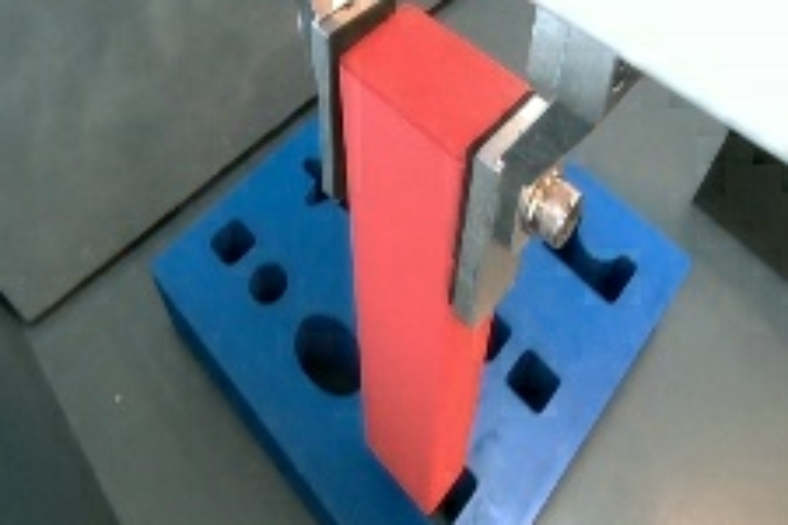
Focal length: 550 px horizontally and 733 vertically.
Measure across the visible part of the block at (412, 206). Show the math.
Physical size ~ 14.6 cm
Edges: (373, 451), (442, 26)
Size in the image = sqrt((442 - 373)**2 + (451 - 26)**2) = 431 px
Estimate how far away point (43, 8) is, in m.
0.34
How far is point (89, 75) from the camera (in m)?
0.36
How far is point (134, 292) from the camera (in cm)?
37.6
